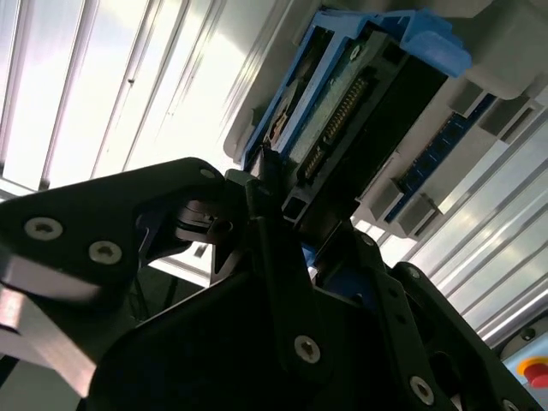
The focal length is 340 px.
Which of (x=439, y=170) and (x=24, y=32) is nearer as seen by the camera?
(x=24, y=32)

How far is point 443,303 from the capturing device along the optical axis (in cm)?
10.8

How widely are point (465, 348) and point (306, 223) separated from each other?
59 mm

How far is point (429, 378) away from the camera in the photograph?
7.2cm

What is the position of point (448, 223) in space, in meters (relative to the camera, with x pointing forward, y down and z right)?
(0.347, 0.021, 0.181)

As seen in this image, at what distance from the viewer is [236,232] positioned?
0.370 ft

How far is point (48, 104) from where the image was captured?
27.9cm

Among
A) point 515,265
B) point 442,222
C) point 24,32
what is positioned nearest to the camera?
point 24,32

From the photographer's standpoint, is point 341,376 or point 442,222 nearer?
point 341,376

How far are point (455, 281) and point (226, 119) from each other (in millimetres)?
313

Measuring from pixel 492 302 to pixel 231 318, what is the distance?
1.456 ft

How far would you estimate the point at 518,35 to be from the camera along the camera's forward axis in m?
0.12

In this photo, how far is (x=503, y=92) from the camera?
0.14m

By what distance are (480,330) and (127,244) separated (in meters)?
0.49

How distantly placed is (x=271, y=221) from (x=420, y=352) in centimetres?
5.0

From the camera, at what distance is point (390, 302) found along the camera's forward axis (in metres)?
0.09

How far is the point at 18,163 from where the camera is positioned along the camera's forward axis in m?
0.30

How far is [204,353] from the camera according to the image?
0.06 metres

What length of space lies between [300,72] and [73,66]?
18.9 cm

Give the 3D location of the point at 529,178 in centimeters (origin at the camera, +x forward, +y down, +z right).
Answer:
(32.2, -2.4, 24.6)

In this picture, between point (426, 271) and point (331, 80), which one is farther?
point (426, 271)

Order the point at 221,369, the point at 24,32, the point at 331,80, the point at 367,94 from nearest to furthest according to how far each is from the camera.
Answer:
1. the point at 221,369
2. the point at 367,94
3. the point at 331,80
4. the point at 24,32

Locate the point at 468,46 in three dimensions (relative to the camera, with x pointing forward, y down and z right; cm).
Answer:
(13.5, -6.3, 7.9)
